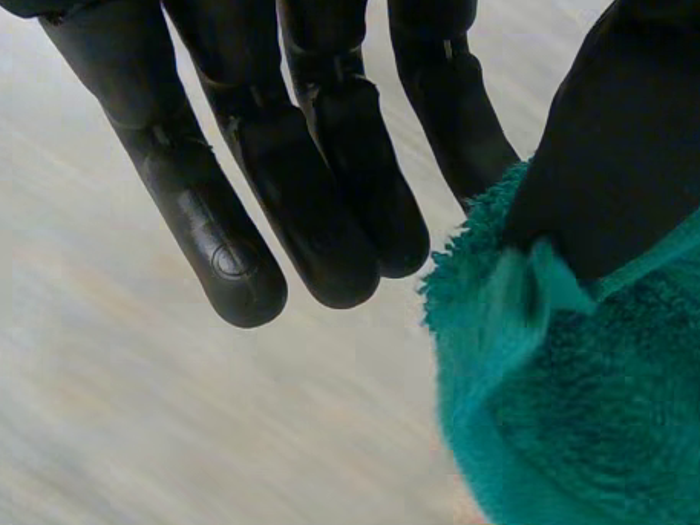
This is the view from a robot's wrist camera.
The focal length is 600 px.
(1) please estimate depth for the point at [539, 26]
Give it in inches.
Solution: Close to 25.5 in.
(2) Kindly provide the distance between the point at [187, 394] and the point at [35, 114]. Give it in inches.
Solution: Around 11.6 in.
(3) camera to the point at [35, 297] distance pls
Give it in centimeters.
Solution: About 58.0 cm.
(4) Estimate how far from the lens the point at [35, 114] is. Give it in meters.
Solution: It's about 0.590 m away.
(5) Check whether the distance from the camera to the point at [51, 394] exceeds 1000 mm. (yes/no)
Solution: no
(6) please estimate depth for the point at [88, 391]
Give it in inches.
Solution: 22.8 in or so.
